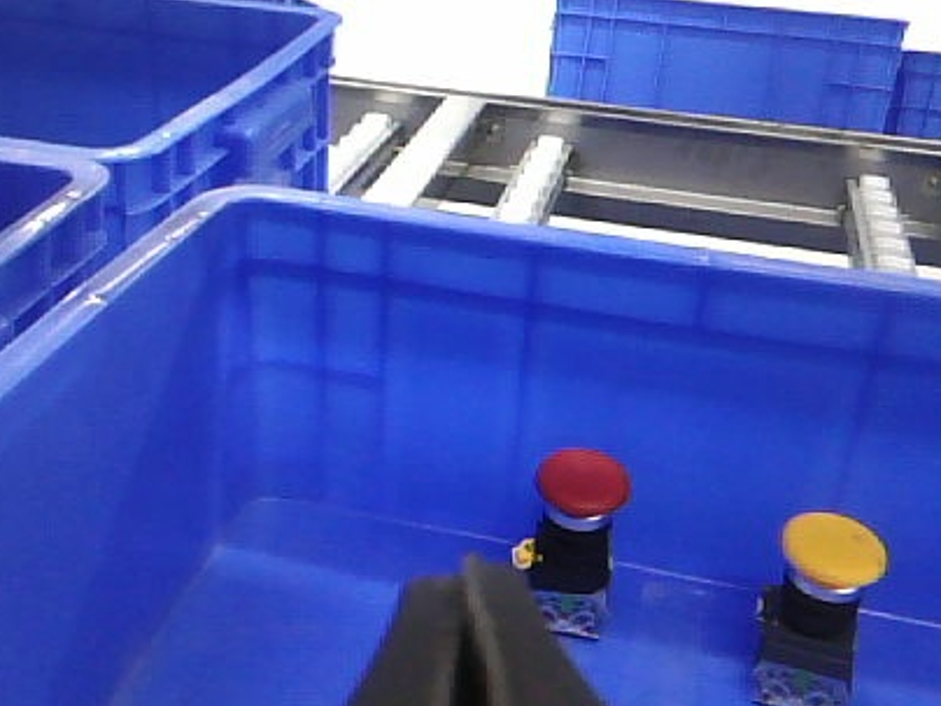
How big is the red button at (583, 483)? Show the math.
Physical size ≈ 3.7 cm
Opposite edges: (536, 483), (630, 483)
Size in pixels = 630 − 536 = 94 px
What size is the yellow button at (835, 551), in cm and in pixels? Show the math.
Physical size ≈ 3.7 cm
Opposite edges: (783, 551), (886, 551)
Size in pixels = 886 − 783 = 103 px
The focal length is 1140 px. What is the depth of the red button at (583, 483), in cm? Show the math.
Depth = focal length × physical size / size in pixels = 1140 × 3.7 / 94 = 44.9 cm
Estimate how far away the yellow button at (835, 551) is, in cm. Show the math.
Depth = focal length × physical size / size in pixels = 1140 × 3.7 / 103 = 41.0 cm
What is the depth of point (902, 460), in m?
0.458
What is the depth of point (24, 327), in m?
0.429
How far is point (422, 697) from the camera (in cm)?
8.8
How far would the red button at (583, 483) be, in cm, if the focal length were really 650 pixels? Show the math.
Depth = focal length × physical size / size in pixels = 650 × 3.7 / 94 = 25.6 cm
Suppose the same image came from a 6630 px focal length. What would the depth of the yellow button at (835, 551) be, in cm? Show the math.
Depth = focal length × physical size / size in pixels = 6630 × 3.7 / 103 = 238.2 cm
